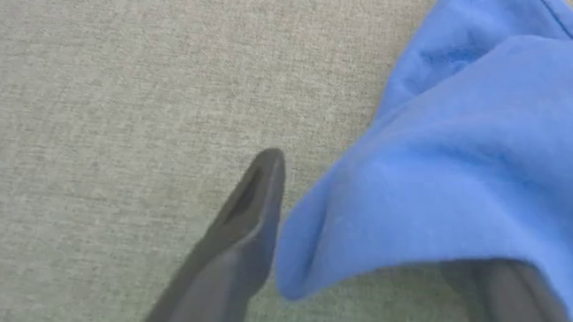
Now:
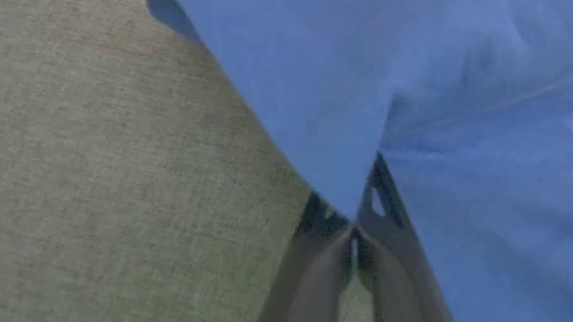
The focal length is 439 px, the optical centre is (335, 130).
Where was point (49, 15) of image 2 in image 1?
[15, 167]
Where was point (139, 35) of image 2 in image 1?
[104, 178]
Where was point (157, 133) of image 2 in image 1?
[123, 286]
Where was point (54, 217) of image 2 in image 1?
out of view
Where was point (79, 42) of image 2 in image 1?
[45, 193]
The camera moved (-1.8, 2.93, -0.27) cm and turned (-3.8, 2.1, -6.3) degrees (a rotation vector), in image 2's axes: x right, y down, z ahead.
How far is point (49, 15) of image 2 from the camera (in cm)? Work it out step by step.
In image 1: (15, 167)
Lens distortion: small
Corrected for the turn = (15, 167) rotated by (3.8, -2.1, 6.3) degrees = (-11, 101)
Disparity in y = 101 − 15 = 86 px
Pixels from centre = 101 − 130 = -29 px
Depth = (focal length × move down − pixels from centre × move ahead) / disparity = (439 × 2.93 − (-29) × (-0.27)) / 86 = (1286.27 − 7.83) / 86 = 1278.44 / 86 = 14.9 cm
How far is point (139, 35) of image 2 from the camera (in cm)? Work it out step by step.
In image 1: (104, 178)
Lens distortion: small
Corrected for the turn = (104, 178) rotated by (3.8, -2.1, 6.3) degrees = (81, 123)
Disparity in y = 123 − 35 = 88 px
Pixels from centre = 123 − 130 = -7 px
Depth = (focal length × move down − pixels from centre × move ahead) / disparity = (439 × 2.93 − (-7) × (-0.27)) / 88 = (1286.27 − 1.89) / 88 = 1284.38 / 88 = 14.6 cm
